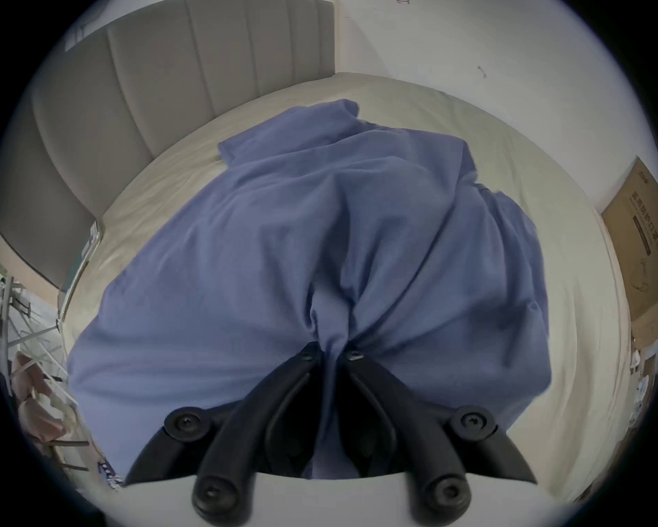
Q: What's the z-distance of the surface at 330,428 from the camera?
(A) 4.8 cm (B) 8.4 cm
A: B
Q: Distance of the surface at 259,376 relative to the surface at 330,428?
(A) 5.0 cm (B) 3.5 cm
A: A
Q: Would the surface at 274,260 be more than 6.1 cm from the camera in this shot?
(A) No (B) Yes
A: B
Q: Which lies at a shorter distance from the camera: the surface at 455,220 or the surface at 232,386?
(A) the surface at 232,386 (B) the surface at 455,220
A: A
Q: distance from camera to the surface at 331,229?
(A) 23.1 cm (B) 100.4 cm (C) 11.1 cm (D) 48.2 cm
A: C
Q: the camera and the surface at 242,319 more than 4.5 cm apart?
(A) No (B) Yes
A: B
